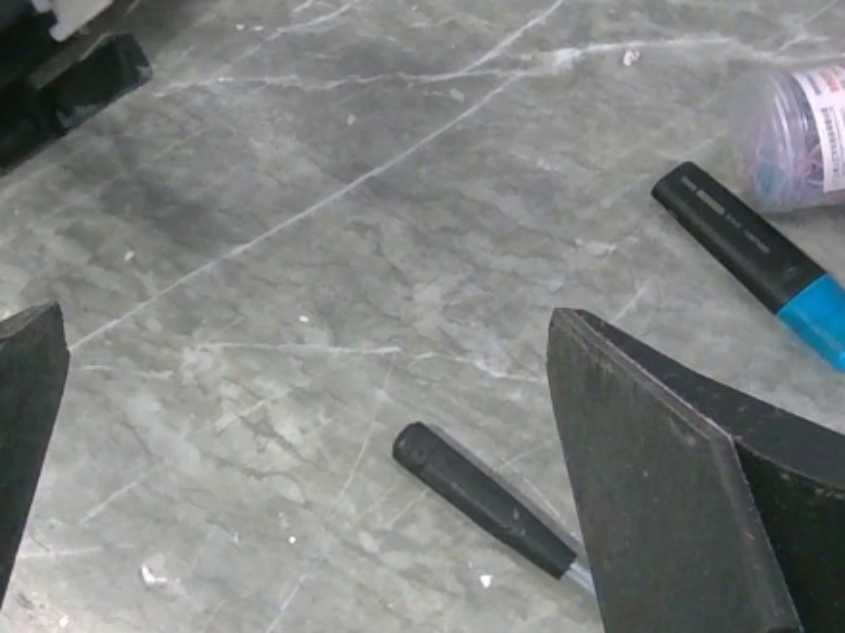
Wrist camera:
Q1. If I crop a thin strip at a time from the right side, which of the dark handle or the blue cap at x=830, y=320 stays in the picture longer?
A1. the dark handle

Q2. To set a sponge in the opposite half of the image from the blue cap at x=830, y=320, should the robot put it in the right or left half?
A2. left

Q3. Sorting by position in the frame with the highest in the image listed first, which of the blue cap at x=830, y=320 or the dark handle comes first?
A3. the blue cap

